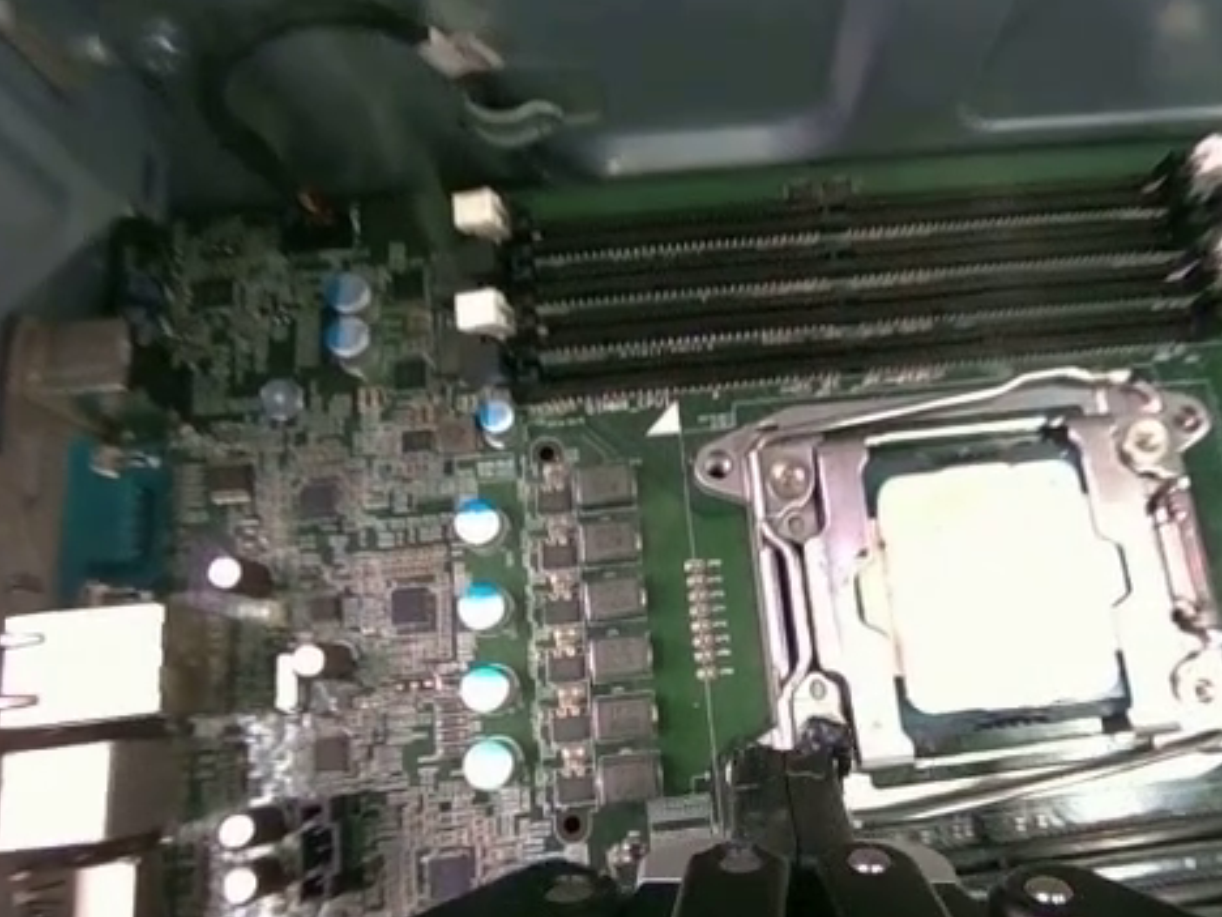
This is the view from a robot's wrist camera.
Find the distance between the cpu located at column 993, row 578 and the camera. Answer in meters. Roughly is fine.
Around 0.19 meters.
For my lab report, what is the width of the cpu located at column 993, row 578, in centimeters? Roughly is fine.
Around 5 centimeters.
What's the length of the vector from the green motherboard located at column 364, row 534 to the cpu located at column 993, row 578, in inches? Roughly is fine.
Around 5 inches.
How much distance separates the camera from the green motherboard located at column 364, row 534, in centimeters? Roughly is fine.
Around 19 centimeters.
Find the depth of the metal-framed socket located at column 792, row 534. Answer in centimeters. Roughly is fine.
Around 19 centimeters.
